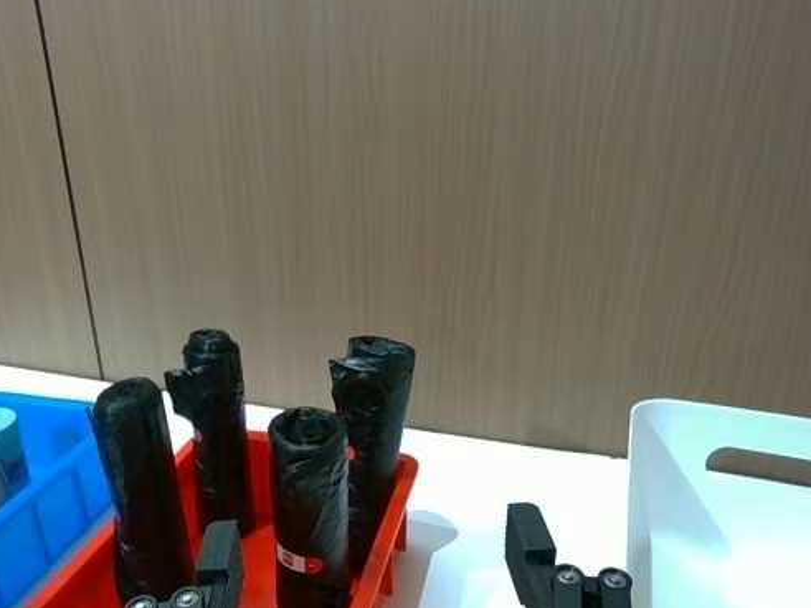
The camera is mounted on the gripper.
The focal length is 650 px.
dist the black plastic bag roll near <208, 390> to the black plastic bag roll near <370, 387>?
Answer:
0.115 m
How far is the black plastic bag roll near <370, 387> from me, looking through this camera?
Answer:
0.422 m
